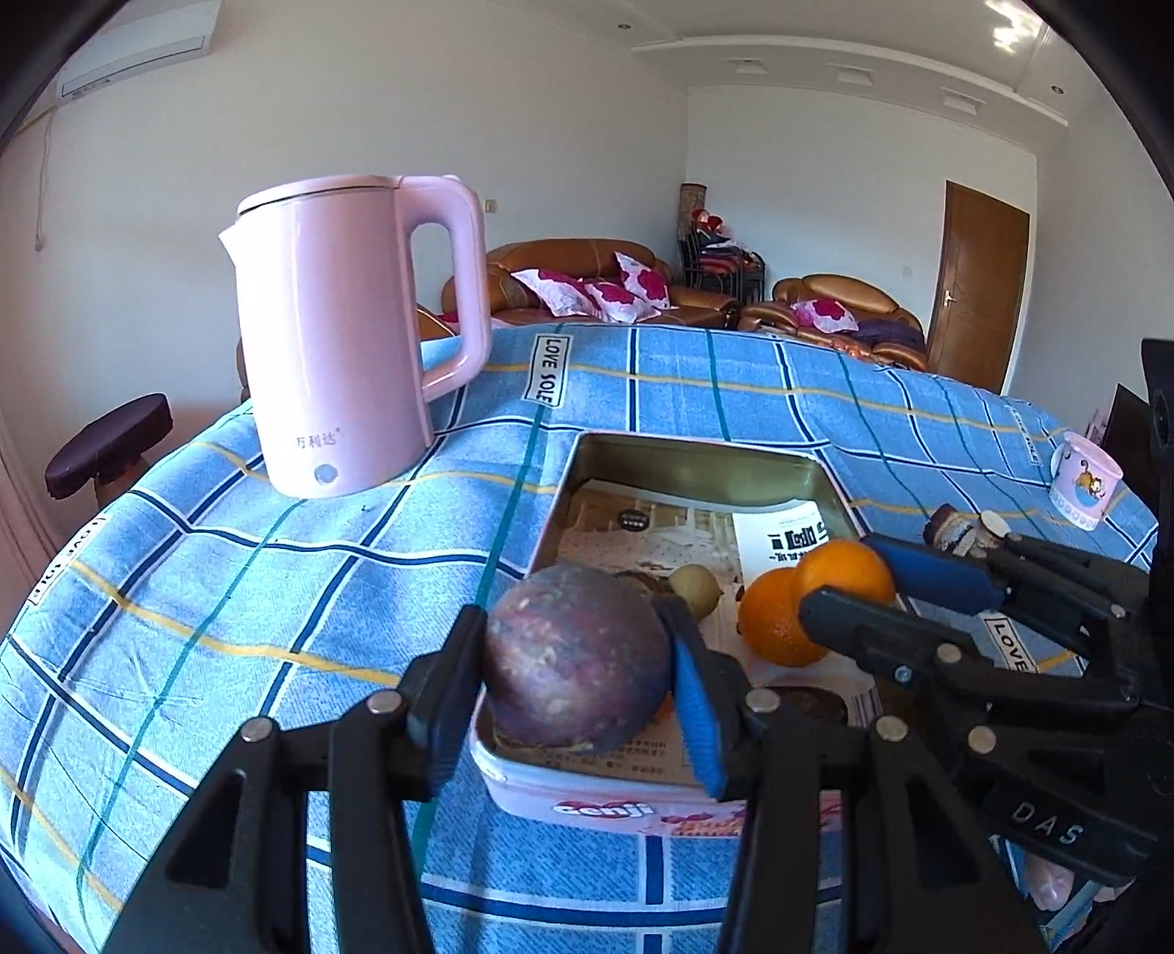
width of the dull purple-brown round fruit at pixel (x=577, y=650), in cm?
It's about 4.1 cm across.
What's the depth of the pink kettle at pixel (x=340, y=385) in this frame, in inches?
10.0 in.
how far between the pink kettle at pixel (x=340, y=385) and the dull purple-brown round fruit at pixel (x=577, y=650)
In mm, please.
That's roughly 248 mm.
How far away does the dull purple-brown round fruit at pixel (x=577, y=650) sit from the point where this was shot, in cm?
That's 8.8 cm.
